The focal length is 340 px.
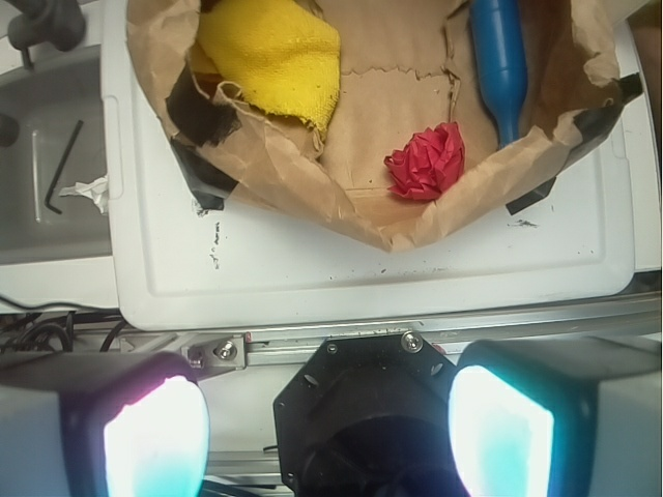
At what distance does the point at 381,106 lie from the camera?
248 millimetres

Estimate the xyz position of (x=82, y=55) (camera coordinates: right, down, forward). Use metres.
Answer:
(-0.202, -0.172, 0.276)

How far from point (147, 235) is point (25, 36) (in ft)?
0.63

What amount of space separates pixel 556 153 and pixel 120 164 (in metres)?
0.28

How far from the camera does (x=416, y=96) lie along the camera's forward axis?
247mm

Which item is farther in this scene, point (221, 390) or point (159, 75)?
point (221, 390)

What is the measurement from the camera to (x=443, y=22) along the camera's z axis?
240 mm

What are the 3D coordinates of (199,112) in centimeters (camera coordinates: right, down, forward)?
(-4.6, -5.6, 13.4)

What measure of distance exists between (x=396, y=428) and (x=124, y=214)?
9.44 inches

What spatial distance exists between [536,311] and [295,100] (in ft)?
0.76

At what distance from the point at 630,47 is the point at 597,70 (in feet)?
0.64

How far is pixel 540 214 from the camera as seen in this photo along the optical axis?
0.800 ft

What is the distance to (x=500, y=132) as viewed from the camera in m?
0.23

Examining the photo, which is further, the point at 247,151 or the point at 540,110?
the point at 540,110

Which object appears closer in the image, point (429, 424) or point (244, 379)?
point (429, 424)

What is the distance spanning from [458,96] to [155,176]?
234 mm

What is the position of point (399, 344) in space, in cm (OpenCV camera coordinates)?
(6.0, 6.5, 24.2)

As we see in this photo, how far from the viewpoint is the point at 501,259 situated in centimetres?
24.7

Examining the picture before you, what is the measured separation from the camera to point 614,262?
23.9cm

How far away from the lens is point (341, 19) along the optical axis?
244mm

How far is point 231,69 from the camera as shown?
234mm
